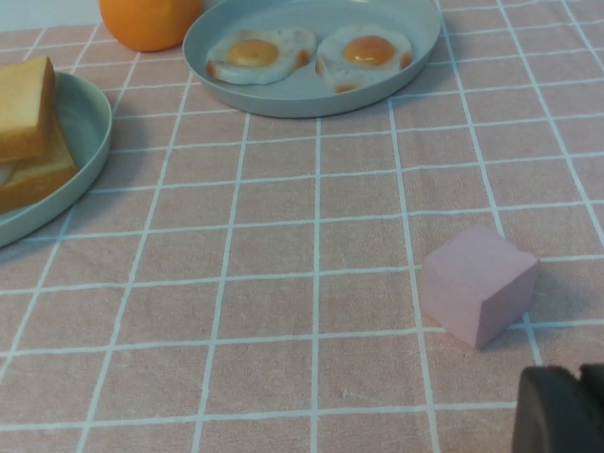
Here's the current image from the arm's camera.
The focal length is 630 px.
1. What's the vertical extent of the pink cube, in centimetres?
3.7
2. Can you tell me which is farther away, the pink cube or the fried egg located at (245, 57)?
fried egg
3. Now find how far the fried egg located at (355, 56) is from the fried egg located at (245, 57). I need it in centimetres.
8.2
